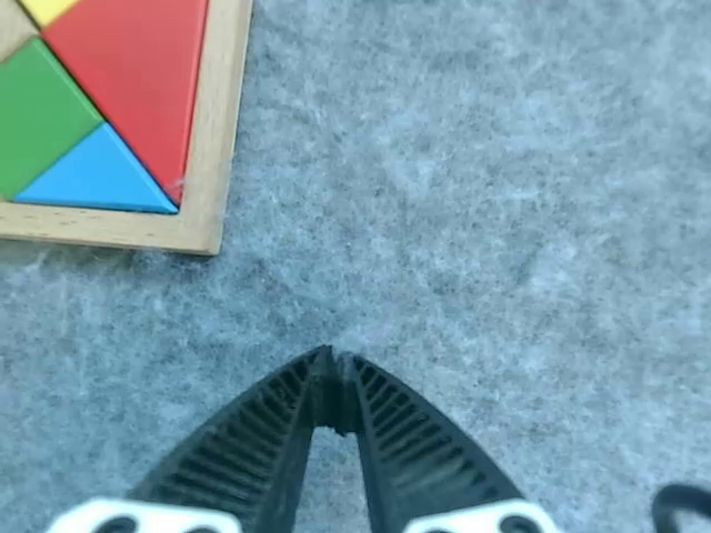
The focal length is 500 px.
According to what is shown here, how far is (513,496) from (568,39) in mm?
123

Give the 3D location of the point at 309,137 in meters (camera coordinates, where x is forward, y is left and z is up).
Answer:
(0.145, 0.017, 0.037)

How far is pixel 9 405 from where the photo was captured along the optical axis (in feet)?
0.458

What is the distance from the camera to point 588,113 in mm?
139

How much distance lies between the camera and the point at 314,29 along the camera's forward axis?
149mm

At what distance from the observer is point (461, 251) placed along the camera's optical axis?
0.136m

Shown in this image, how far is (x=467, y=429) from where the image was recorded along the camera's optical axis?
13.1cm

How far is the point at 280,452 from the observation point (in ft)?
0.296

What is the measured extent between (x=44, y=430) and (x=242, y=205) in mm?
82

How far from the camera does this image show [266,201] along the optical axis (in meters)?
0.143

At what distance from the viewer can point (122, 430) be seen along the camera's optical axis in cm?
13.6

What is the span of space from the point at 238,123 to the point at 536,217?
0.089 m

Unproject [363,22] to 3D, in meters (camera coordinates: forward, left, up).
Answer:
(0.149, 0.001, 0.072)

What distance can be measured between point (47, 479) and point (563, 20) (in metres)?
0.192

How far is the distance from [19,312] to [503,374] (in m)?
0.137

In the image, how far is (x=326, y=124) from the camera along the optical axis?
14.5cm

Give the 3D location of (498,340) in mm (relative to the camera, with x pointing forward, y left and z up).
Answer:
(133, -34, -19)

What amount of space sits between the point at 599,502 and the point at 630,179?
3.30 inches
